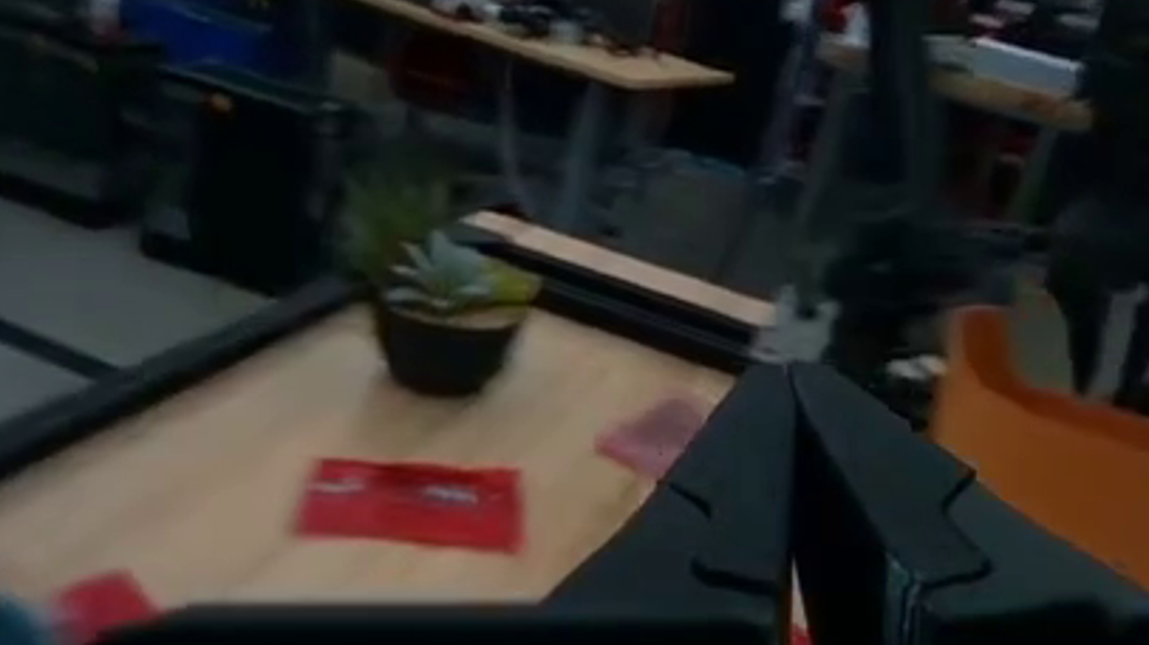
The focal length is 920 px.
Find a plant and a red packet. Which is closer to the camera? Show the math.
Plant: pixel (454, 281), depth ≈ 54.8 cm
Red packet: pixel (417, 504), depth ≈ 47.3 cm
Compare the depths: 47.3 < 54.8
Closer: red packet
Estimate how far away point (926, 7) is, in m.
0.693
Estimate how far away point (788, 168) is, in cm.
376.3
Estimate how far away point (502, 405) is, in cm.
59.7
